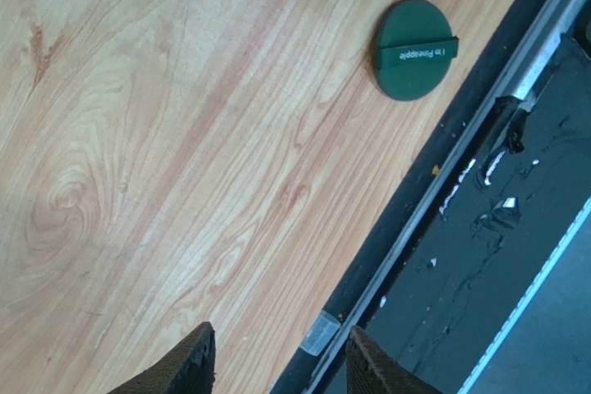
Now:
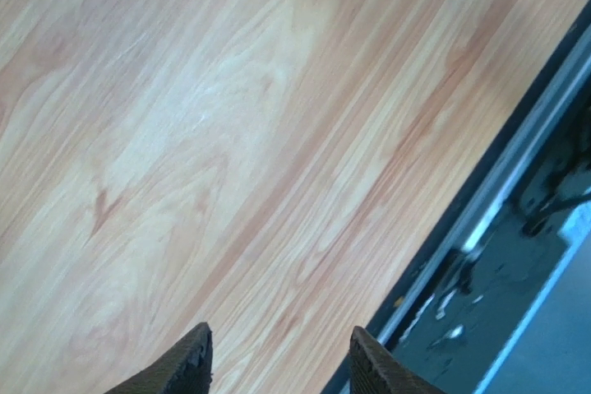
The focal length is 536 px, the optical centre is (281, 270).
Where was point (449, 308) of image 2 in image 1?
[497, 174]
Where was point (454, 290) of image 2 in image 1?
[503, 150]
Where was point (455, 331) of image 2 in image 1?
[508, 202]
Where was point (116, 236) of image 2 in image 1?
[64, 85]
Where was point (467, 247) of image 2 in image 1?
[518, 96]
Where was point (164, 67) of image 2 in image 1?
out of view
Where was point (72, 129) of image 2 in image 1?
out of view
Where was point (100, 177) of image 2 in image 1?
[32, 9]
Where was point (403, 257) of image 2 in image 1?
[433, 109]
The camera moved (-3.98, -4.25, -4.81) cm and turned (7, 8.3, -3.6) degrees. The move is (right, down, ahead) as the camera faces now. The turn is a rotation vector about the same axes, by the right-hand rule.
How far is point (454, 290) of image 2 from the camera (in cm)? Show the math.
Same point in image 1: (503, 150)
Lens distortion: small
Without the rotation = (503, 150) rotated by (-7, -8.3, 3.6) degrees = (418, 232)
Parallax in y = 232 - 290 = -58 px
Pixels from centre = 232 - 270 = -38 px
Depth = (focal length × move down - pixels from centre × move ahead) / parallax = (536 × (-4.25) - (-38) × (-4.81)) / (-58) = (-2278 - 182.78) / (-58) = -2460.78 / (-58) = 42.4 cm
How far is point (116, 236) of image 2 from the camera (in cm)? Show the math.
Same point in image 1: (64, 85)
Lens distortion: small
Without the rotation = (64, 85) rotated by (-7, -8.3, 3.6) degrees = (-12, 130)
Parallax in x = -12 - 116 = -128 px
Pixels from centre = -12 - 281 = -293 px
Depth = (focal length × move right - pixels from centre × move ahead) / parallax = (536 × (-3.98) - (-293) × (-4.81)) / (-128) = (-2133.28 - 1409.33) / (-128) = -3542.61 / (-128) = 27.7 cm
